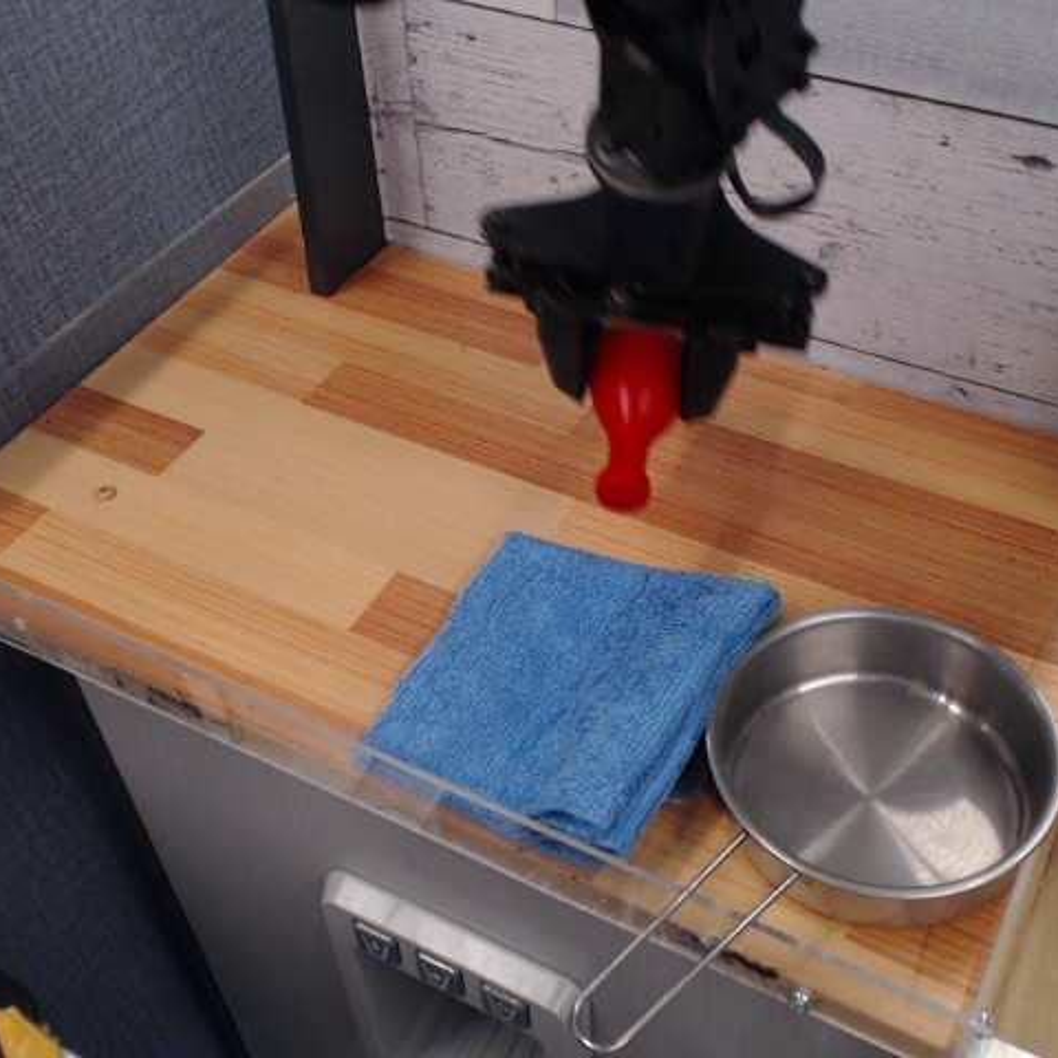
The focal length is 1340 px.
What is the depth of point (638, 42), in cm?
32.0
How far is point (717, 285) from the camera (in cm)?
38.5
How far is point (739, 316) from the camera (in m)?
0.398
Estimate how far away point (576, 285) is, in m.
0.408
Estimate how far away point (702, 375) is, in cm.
41.7
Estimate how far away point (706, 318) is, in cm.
40.2
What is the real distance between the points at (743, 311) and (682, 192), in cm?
6.2
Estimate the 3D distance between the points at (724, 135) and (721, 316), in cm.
7.3
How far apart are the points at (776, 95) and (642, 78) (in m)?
0.038
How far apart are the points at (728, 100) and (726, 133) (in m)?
0.011
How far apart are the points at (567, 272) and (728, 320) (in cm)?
5.0
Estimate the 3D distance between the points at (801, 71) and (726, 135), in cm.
2.9
